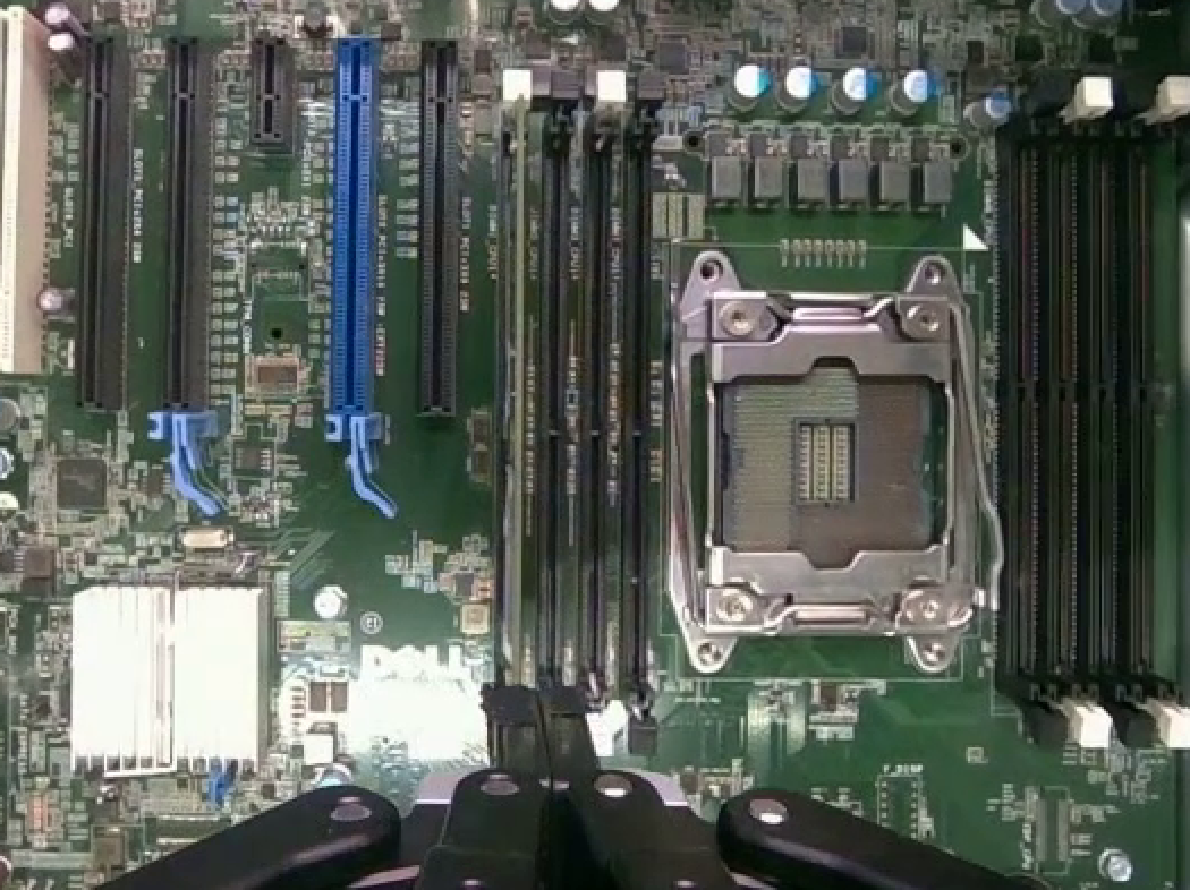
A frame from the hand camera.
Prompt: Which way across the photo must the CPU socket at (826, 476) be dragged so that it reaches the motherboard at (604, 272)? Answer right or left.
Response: left

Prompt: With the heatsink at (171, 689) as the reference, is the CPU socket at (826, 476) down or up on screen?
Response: up

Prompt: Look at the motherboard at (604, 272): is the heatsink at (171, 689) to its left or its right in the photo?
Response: left

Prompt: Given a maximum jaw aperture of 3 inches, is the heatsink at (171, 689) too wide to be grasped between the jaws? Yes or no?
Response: no

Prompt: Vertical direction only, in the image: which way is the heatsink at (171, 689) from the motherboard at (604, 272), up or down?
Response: down

